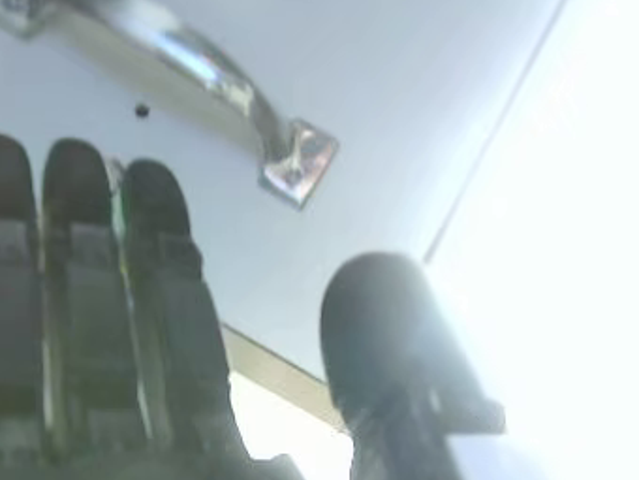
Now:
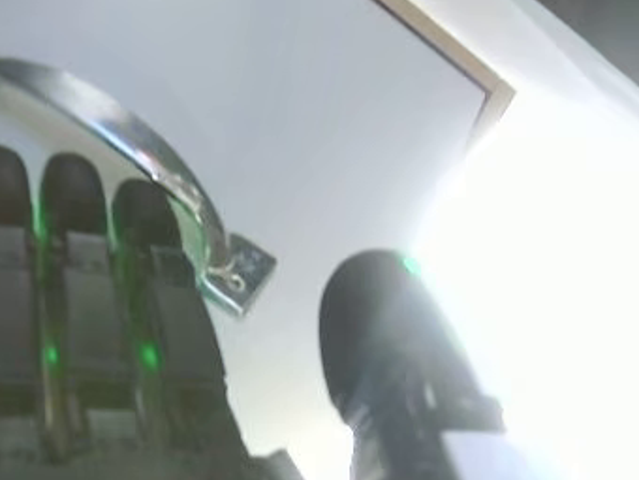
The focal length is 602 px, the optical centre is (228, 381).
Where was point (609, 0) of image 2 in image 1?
out of view
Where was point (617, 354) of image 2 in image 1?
out of view
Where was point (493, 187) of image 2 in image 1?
[616, 19]
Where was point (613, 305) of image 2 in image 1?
out of view
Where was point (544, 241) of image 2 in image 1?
out of view
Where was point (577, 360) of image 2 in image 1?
out of view
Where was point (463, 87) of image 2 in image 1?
out of view
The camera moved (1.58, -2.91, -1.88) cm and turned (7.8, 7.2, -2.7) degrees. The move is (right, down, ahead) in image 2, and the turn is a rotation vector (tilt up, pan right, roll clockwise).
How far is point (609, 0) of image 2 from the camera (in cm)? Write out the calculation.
Same point in image 1: out of view, so can't triangulate
Estimated depth ≈ 66.6 cm
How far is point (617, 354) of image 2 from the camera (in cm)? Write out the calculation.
Same point in image 1: out of view, so can't triangulate
Estimated depth ≈ 54.9 cm
